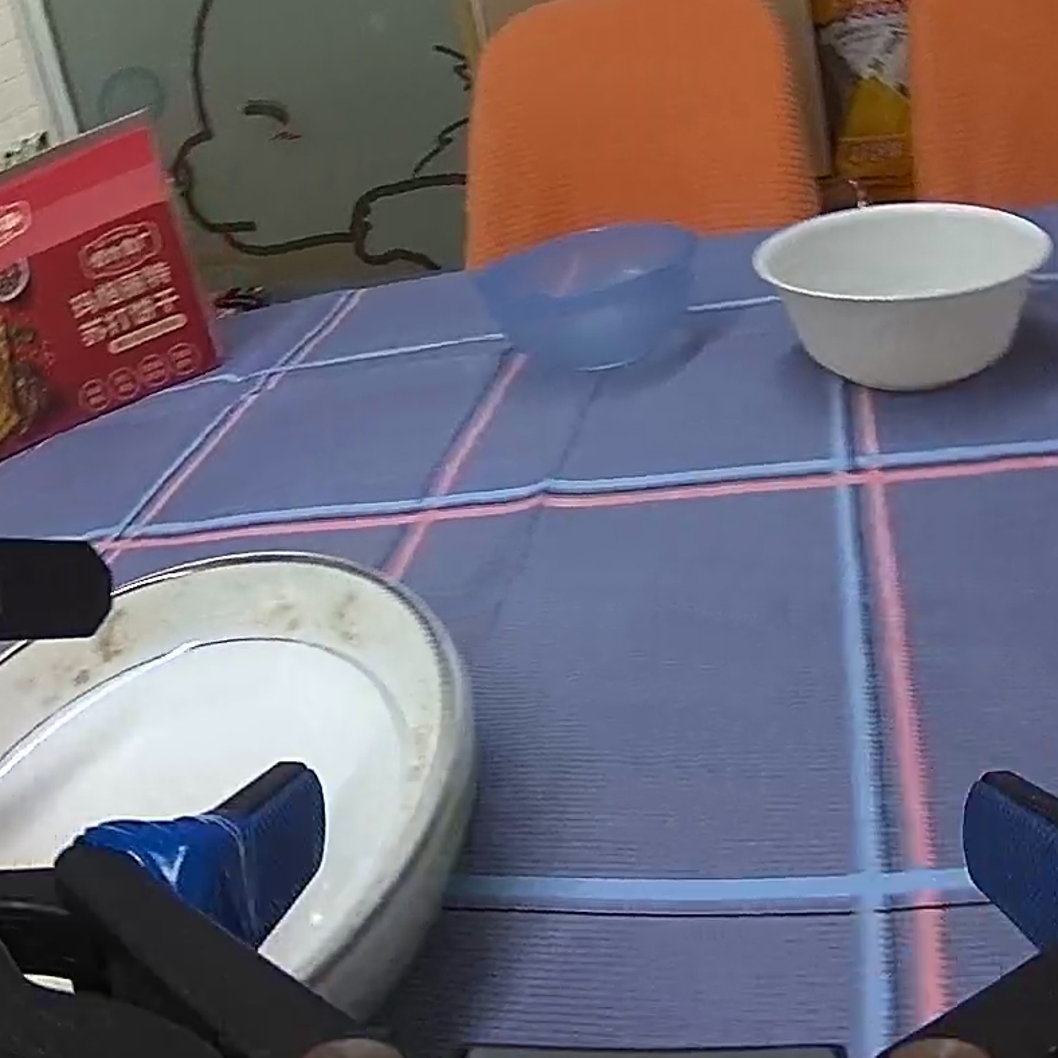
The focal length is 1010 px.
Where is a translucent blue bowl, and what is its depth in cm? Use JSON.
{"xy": [592, 298], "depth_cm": 40.6}
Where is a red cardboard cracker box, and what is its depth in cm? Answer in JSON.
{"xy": [40, 298], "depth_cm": 49.2}
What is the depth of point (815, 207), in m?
0.915
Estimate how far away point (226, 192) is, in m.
1.607
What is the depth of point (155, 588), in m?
0.271
